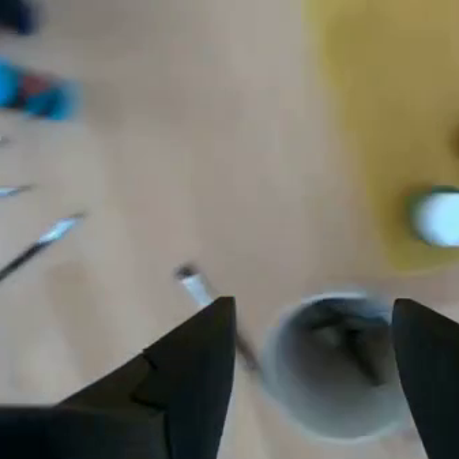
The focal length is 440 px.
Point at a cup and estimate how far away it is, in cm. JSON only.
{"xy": [341, 368], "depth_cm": 26.9}
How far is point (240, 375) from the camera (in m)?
0.357
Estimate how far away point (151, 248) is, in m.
0.355
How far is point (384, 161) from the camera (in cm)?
31.7
